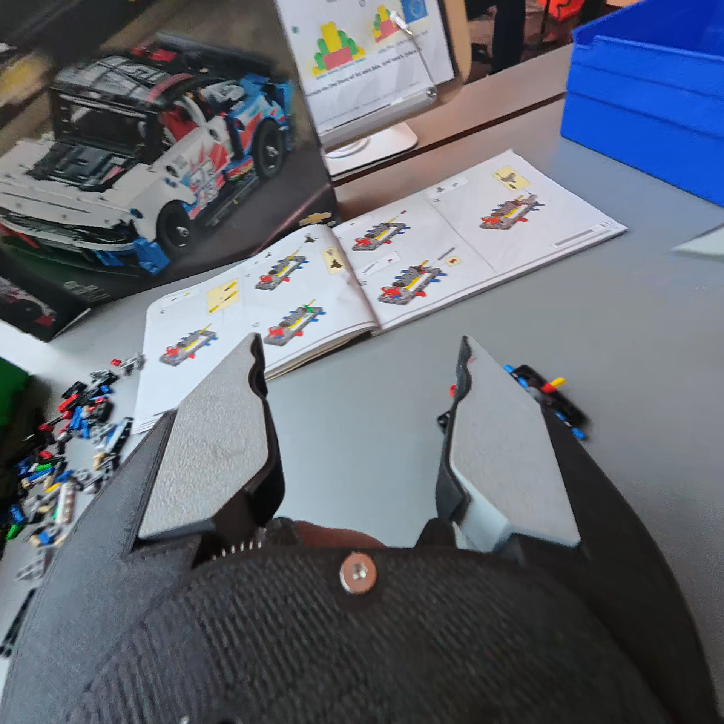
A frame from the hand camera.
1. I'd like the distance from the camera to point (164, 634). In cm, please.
It's about 4.3cm away.
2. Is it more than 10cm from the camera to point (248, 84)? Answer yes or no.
yes
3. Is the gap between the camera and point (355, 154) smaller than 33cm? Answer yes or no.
no
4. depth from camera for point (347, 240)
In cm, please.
About 38.2cm from the camera.
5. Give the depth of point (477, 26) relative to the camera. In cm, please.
It's 229.0cm away.
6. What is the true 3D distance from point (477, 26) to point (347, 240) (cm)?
Just about 317.8cm.
